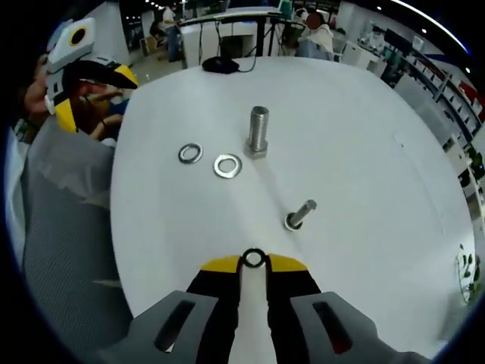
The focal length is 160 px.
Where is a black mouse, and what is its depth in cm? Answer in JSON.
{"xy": [217, 64], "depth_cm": 32.9}
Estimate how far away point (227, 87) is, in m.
0.300
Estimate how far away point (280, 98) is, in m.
0.282
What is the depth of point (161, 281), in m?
0.133
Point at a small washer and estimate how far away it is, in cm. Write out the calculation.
Pixel: (224, 157)
Edges: (214, 166), (241, 166)
Apparent size = 241 - 214 = 27 px
True size: about 3.5 cm
Depth = focal length * true size / apparent size = 160 * 3.5 / 27 = 20.7 cm
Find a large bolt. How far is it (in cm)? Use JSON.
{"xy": [256, 143], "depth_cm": 18.9}
